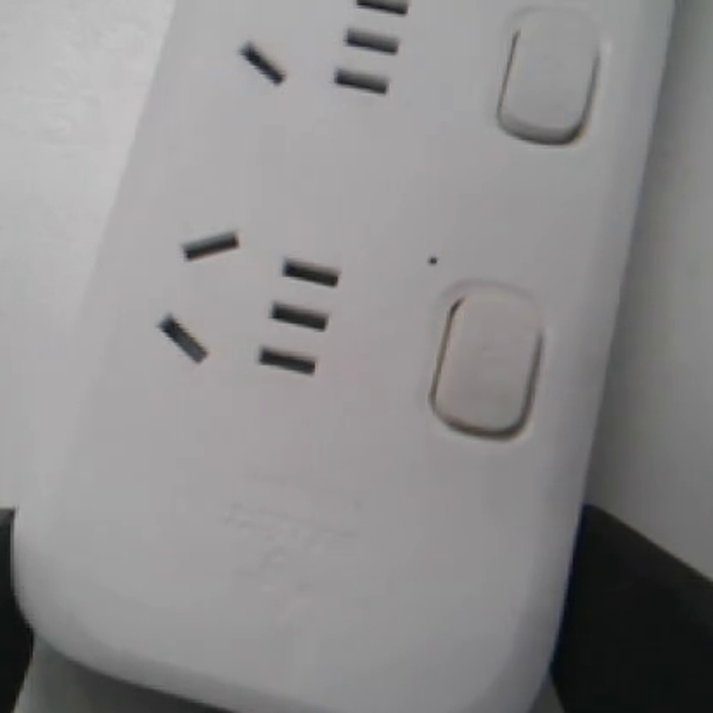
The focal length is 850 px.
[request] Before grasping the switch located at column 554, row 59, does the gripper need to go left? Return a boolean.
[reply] false
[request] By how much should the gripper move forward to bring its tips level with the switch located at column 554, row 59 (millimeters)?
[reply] 29
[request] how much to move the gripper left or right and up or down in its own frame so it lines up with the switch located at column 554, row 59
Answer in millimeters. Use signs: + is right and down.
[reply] (37, -71)
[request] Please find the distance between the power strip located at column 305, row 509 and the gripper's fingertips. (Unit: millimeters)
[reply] 21
